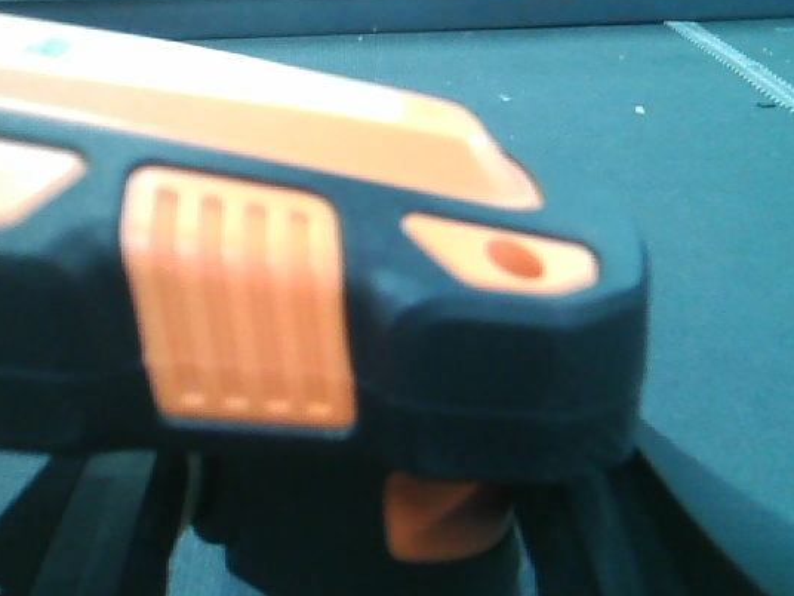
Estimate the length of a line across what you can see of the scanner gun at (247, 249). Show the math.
Physical size ~ 6.0 cm
Edges: (198, 533), (280, 67)
Size in pixels = sqrt((280 - 198)**2 + (533 - 67)**2) = 473 px
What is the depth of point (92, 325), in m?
0.059
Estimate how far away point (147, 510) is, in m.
0.083
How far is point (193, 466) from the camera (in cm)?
9.3
